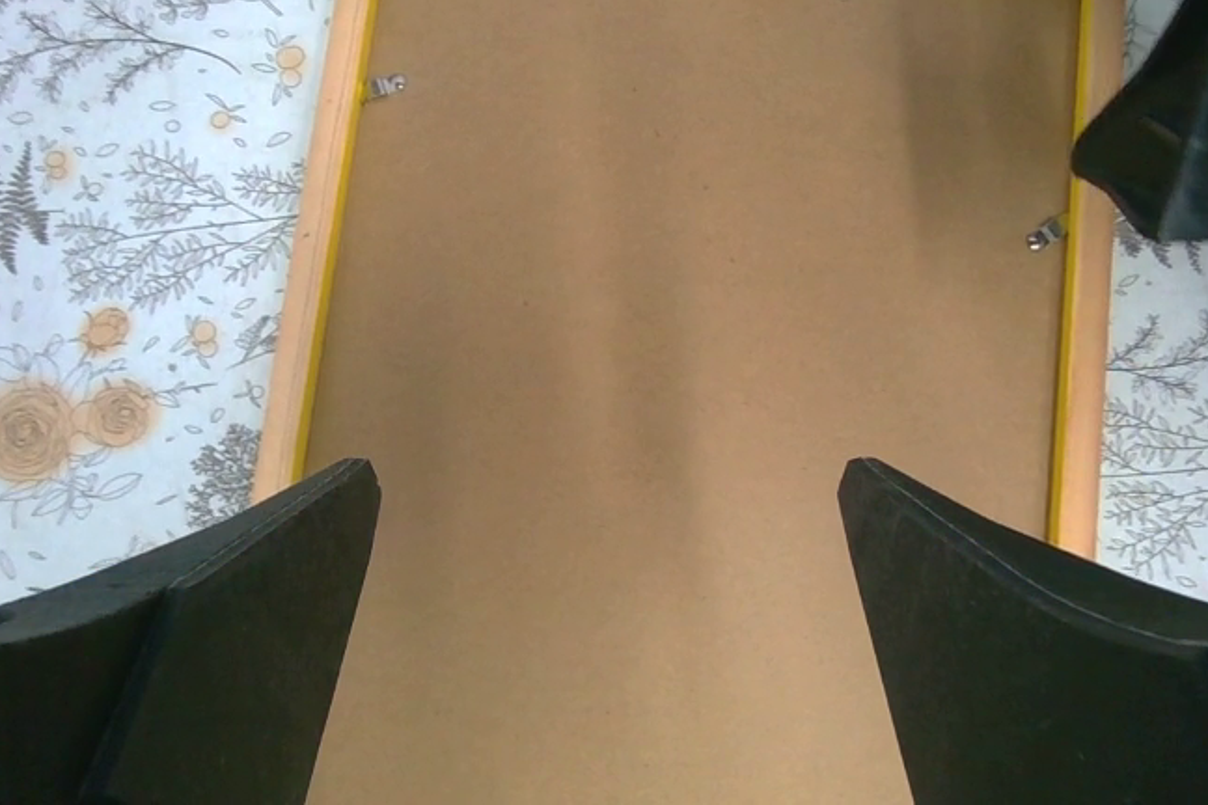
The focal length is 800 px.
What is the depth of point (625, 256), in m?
0.35
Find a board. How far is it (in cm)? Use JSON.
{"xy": [668, 284], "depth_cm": 34.4}
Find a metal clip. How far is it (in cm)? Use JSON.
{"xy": [1052, 231], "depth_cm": 34.0}
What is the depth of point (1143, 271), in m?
0.34
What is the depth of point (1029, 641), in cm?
8.2
